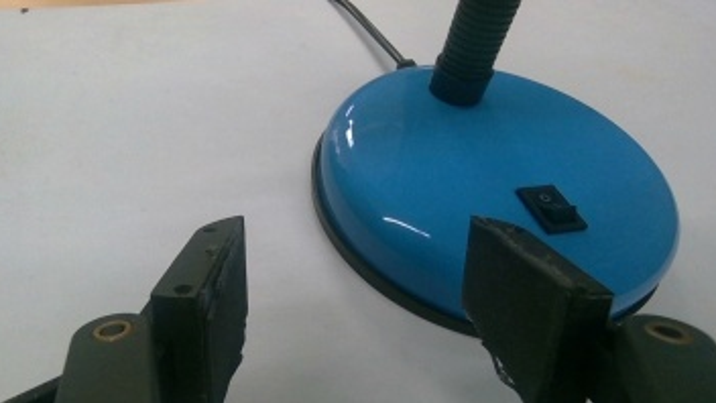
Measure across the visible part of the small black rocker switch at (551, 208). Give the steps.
Actual size ≈ 2.0 cm
Edge pixels: (533, 187), (570, 230)
Size in pixels = sqrt((570 - 533)^2 + (230 - 187)^2) = 57 px
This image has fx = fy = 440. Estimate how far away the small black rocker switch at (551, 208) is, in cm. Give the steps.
Depth = focal length * actual size / size in pixels = 440 * 2.0 / 57 = 15.4 cm
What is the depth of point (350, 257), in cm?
15.9
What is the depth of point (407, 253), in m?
0.143
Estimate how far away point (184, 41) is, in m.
0.254
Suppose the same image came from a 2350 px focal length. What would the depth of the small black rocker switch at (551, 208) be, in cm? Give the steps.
Depth = focal length * actual size / size in pixels = 2350 * 2.0 / 57 = 82.5 cm
